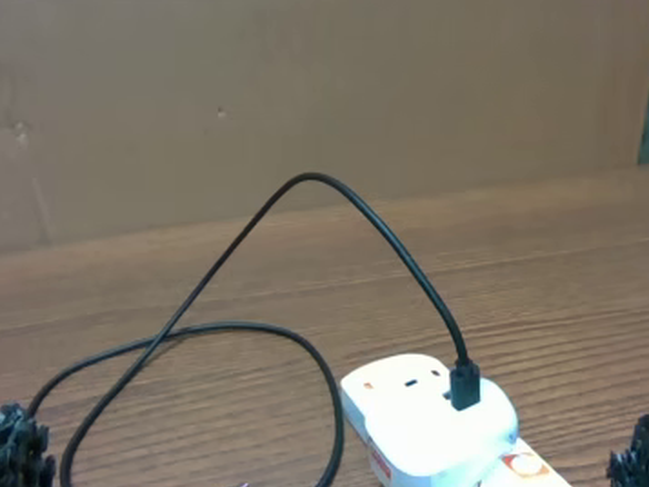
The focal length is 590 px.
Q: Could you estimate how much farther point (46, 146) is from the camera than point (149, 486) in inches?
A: 9.8
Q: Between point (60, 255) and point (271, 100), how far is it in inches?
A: 10.0
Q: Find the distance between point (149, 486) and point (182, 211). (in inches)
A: 13.4
